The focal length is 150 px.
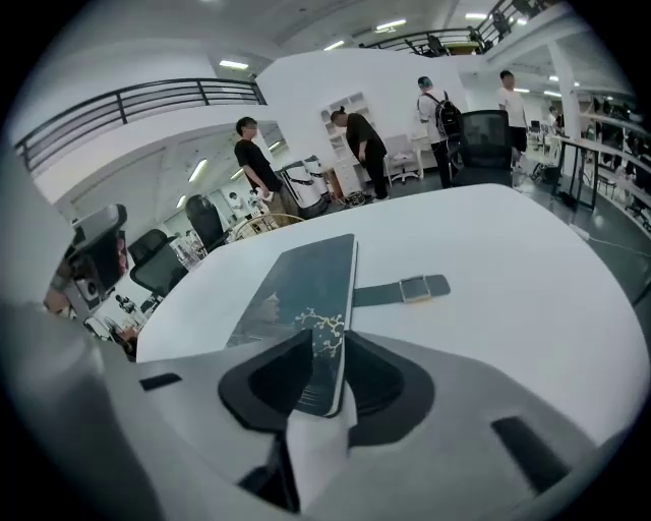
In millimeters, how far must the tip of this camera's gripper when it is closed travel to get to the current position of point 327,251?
136

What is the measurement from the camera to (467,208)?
0.616ft

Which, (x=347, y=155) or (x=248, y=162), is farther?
(x=347, y=155)

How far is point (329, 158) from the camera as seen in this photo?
308.2cm

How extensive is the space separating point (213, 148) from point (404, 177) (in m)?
4.626

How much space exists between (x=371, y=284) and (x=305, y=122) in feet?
12.931

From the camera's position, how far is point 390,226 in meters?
0.235

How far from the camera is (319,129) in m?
2.744

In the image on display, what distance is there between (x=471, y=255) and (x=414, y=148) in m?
3.270

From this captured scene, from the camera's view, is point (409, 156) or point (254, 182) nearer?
point (254, 182)

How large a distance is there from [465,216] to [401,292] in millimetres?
166

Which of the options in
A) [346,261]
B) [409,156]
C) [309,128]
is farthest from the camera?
[309,128]

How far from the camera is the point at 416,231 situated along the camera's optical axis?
0.655 feet

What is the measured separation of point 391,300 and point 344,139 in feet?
11.460

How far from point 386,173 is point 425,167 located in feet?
2.818

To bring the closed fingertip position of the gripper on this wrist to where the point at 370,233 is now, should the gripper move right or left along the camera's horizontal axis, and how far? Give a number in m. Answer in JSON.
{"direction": "right", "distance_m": 0.076}

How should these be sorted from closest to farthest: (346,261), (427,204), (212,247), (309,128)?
(346,261) → (427,204) → (212,247) → (309,128)

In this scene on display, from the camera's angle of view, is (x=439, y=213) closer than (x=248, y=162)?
Yes

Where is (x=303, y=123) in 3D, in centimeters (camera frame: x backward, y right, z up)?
(-276.4, -53.6, 291.5)

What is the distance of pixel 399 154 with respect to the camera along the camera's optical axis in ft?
8.153

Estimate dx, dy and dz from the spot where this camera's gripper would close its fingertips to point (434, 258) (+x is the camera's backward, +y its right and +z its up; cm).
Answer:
(-4.5, 12.7, 4.9)

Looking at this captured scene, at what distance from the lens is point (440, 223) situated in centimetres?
19.1

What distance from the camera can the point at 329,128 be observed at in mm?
2625

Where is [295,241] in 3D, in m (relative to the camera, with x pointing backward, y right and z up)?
(-0.342, -0.073, 0.031)

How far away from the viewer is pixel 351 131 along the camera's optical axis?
1780 millimetres

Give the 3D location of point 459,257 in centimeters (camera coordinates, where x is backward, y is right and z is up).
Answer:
(-13.8, 14.3, -0.3)
